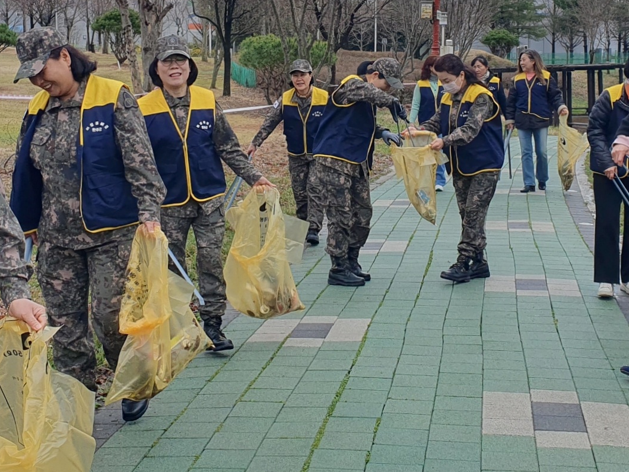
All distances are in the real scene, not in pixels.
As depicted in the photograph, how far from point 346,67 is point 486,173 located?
37952 millimetres

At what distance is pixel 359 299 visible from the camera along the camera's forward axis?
8207 mm

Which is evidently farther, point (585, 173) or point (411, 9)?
point (411, 9)

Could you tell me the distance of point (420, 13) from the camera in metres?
33.2

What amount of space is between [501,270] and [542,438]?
13.9 ft

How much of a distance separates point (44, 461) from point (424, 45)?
34.9 metres

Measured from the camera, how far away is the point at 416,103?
14.7 metres

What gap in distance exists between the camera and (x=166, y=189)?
245 inches

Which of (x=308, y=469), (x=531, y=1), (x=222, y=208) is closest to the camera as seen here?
(x=308, y=469)

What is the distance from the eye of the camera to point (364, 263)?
9739 millimetres

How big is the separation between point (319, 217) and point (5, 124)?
47.9 ft

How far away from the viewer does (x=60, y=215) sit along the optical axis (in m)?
5.02

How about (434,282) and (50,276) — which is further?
(434,282)

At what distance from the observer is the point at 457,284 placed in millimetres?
8617

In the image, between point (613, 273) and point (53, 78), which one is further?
point (613, 273)

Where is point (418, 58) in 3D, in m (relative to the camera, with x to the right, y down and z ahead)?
(4.02, -6.84, 39.75)

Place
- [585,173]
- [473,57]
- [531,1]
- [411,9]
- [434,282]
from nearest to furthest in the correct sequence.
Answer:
[434,282]
[473,57]
[585,173]
[411,9]
[531,1]

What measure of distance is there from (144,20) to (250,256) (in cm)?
403

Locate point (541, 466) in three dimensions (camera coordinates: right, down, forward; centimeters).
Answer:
(102, 103, 471)

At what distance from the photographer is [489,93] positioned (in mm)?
8110

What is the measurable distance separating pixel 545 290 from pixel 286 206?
4827 millimetres

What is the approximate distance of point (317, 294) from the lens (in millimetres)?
8400

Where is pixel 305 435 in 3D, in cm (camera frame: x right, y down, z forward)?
(-4, 97, 515)
